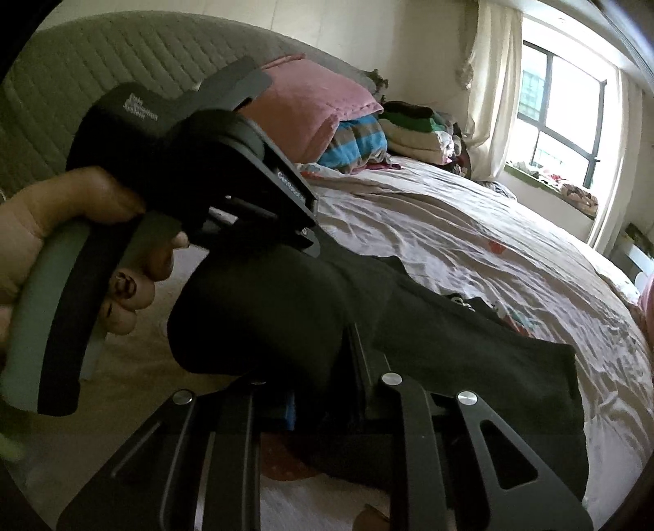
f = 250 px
Q1. Estimate how far from the lens point (474, 102) is. (in mm)
A1. 1770 millimeters.

Q2. Report the depth value at point (489, 160). (in mm)
A2. 1831 millimeters.

Q3. What distance is point (274, 133) from the camera at in mm?
A3. 558 millimeters.

Q4. Need depth of point (507, 93) from the camera. (in mm)
A4. 1455 millimeters.

Q5. What's nearer the camera in this picture, point (483, 375) or point (376, 197)?
A5. Point (483, 375).

Q6. I want to know how far point (477, 340) is from the camera. (in mm)
A6. 219 millimeters.

